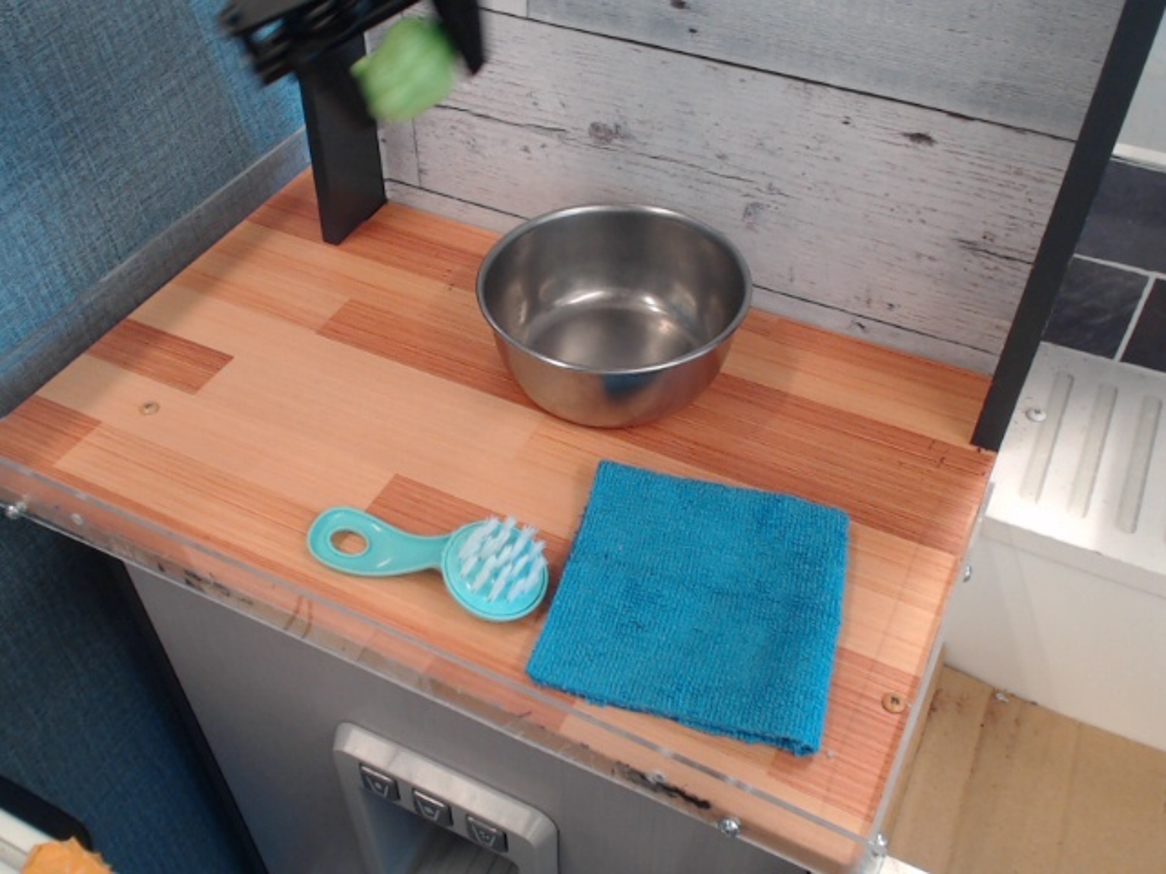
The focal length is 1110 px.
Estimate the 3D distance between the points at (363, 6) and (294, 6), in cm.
2.8
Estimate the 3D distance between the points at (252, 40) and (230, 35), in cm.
1.1
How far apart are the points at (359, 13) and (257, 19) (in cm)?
3.6
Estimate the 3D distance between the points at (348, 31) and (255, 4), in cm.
3.4
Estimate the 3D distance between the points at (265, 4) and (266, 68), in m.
0.024
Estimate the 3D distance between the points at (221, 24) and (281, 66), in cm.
2.6
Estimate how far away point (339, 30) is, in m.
0.384
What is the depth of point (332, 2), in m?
0.384
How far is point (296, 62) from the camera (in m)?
0.387
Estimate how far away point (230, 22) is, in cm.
36.5
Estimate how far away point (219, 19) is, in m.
0.366
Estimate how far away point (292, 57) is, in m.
0.384
